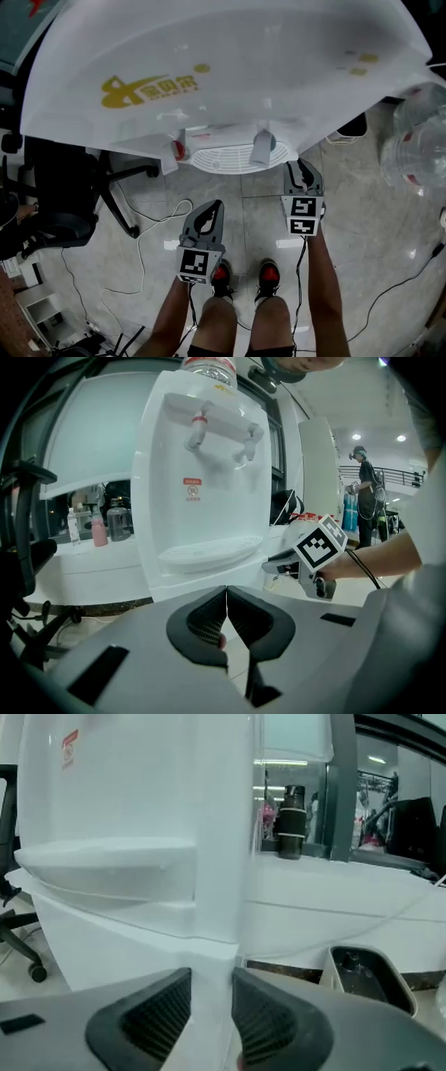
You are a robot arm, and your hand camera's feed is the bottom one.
[INFO] point (x=305, y=966) distance from viewpoint: 46.6 cm
[INFO] point (x=314, y=960) → point (x=305, y=966) length: 2.9 cm
[INFO] nearest pick (point (x=178, y=833), point (x=314, y=960)): point (x=178, y=833)
[INFO] distance between point (x=69, y=821) and point (x=103, y=964): 14.9 cm
[INFO] depth of point (x=300, y=925): 43.7 cm
